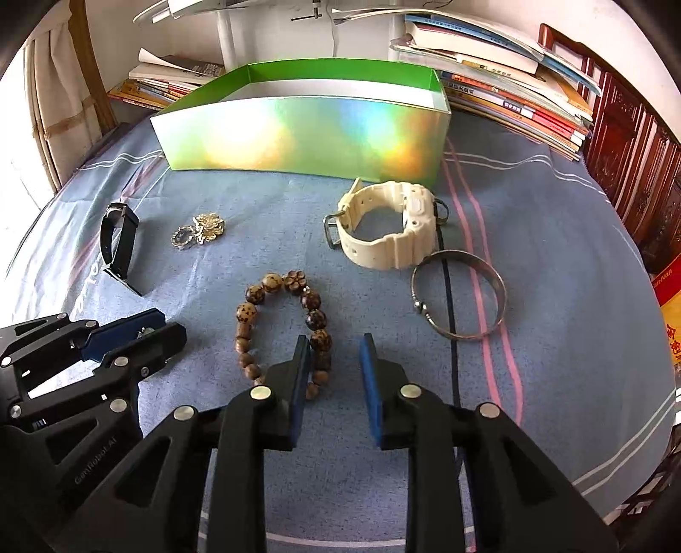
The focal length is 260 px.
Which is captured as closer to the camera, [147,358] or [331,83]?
[147,358]

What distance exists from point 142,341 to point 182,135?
20.0 cm

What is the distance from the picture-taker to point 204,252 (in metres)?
0.17

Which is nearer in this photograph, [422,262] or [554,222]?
[422,262]

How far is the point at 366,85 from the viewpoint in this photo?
0.28 metres

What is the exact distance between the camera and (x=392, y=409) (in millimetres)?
71

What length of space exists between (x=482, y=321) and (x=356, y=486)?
11.1 centimetres

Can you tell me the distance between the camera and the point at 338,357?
0.13 m

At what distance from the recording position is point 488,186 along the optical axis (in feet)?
0.65

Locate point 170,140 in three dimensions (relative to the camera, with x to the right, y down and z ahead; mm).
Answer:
(-168, -138, 199)

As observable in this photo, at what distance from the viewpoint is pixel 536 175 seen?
0.665 feet

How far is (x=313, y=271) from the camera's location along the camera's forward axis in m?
0.16

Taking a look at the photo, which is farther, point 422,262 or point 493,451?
point 422,262

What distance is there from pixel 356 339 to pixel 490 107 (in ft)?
1.22

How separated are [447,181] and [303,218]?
12.9 centimetres

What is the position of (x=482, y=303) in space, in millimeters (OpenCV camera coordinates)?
(88, 16, 140)

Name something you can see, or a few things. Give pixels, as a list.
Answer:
- wooden bead bracelet (282, 323)
- white watch (387, 229)
- white lamp post (227, 38)
- silver bangle (460, 293)

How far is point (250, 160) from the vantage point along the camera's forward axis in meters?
0.21
